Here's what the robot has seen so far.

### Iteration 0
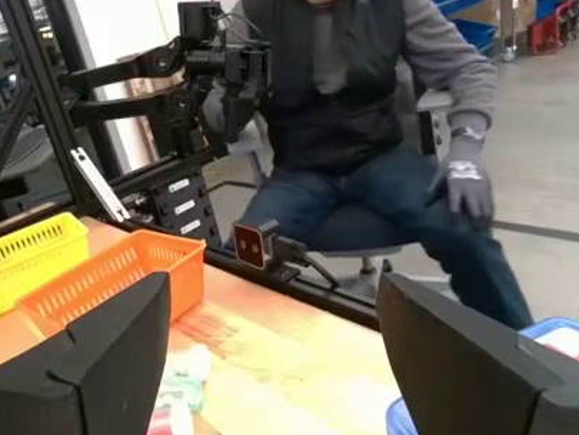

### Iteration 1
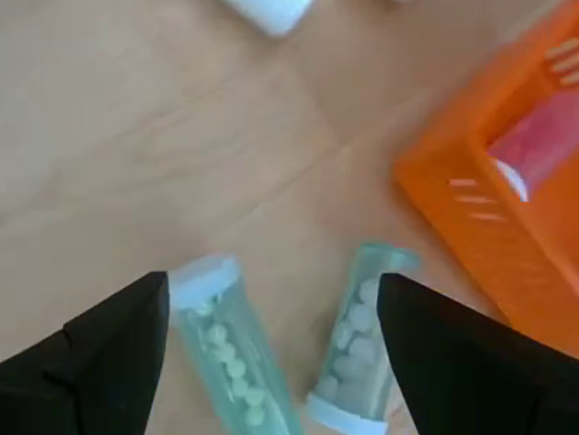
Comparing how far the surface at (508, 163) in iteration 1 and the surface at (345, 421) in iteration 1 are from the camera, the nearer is the surface at (345, 421) in iteration 1.

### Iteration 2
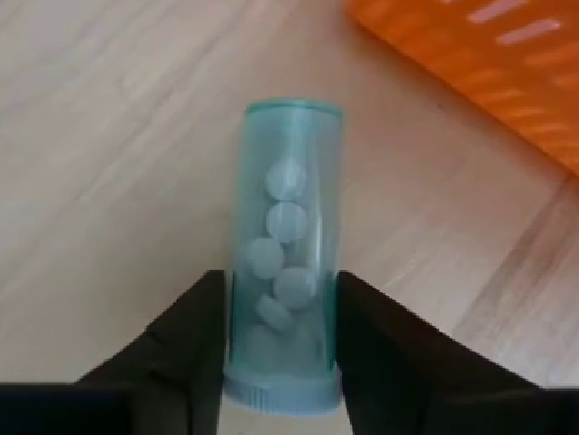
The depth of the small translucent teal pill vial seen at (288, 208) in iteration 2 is 10.0cm.

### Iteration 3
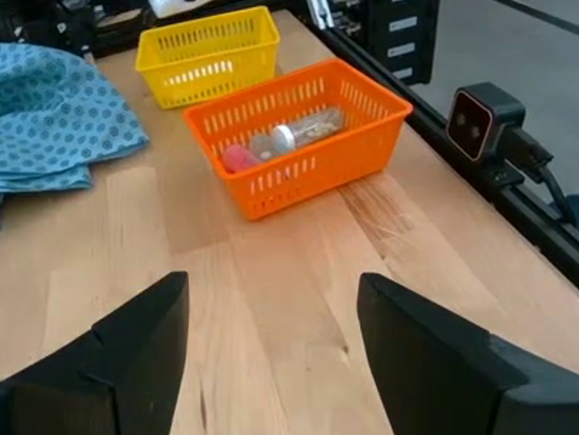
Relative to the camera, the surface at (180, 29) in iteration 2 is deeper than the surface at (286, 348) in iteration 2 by 2.7cm.
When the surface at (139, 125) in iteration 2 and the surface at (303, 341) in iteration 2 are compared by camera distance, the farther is the surface at (139, 125) in iteration 2.
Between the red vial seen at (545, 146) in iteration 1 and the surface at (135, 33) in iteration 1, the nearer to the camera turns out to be the surface at (135, 33) in iteration 1.
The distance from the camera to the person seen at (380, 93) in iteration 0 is 87.3cm.
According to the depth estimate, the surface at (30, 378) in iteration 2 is 11.3cm from the camera.
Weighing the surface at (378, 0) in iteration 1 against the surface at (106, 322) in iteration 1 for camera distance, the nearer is the surface at (106, 322) in iteration 1.
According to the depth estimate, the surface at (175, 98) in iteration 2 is 12.4cm from the camera.
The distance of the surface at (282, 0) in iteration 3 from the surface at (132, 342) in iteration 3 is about 71.7cm.
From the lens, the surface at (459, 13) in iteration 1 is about 23.6cm away.
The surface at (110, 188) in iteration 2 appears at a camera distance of 11.9cm.
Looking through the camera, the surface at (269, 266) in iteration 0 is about 48.0cm away.
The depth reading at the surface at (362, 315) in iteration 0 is 40.6cm.
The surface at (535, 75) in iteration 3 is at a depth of 186.3cm.
